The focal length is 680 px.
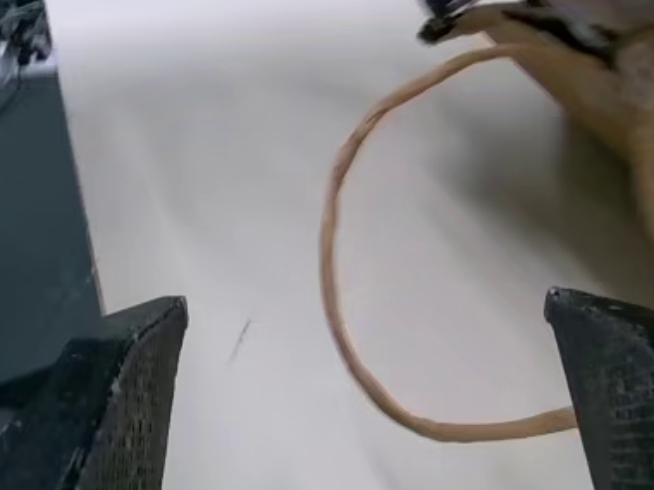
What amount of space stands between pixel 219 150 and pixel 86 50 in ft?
0.352

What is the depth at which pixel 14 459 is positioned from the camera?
0.062m

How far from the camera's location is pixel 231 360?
0.218 m

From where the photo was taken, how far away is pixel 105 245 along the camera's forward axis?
10.02 inches

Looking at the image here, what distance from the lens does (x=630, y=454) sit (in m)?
0.078

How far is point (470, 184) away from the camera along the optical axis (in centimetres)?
26.0

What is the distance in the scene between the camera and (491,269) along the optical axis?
0.771 ft

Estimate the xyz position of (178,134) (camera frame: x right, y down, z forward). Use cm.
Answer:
(-6.4, -4.7, 29.2)

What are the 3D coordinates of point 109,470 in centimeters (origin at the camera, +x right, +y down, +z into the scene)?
(-2.2, 2.3, 6.7)

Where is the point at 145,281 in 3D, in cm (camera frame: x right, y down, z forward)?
(-6.5, 1.3, 24.2)

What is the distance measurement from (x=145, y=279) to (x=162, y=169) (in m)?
0.057

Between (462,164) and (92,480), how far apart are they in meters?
0.224

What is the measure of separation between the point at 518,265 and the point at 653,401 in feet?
0.539

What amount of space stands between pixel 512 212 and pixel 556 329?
6.02 inches

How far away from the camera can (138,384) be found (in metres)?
0.077

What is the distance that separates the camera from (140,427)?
0.254 ft

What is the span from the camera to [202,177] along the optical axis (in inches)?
10.83
